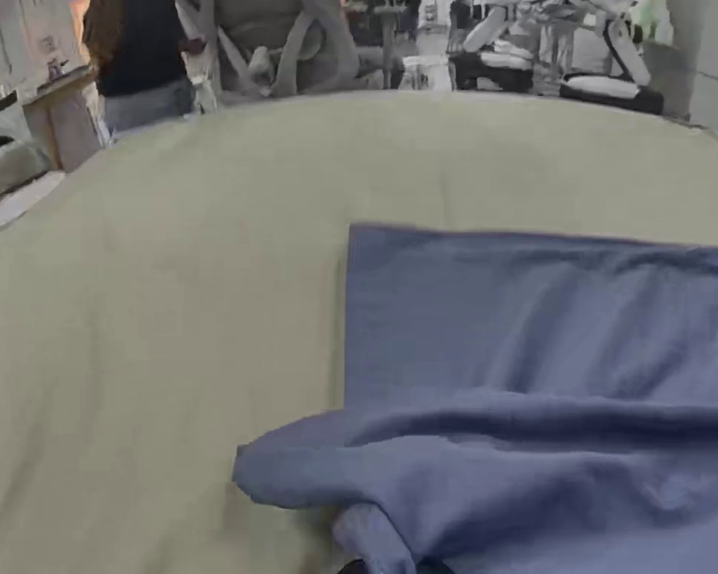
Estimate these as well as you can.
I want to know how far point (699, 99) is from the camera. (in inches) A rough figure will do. Approx. 88 inches.
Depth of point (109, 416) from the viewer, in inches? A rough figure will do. Approx. 9 inches.
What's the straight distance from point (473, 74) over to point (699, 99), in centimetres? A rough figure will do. Approx. 179 centimetres.
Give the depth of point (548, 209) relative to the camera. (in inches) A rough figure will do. Approx. 16 inches.
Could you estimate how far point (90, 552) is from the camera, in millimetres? Approx. 158 millimetres.
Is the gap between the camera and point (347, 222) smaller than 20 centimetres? No.
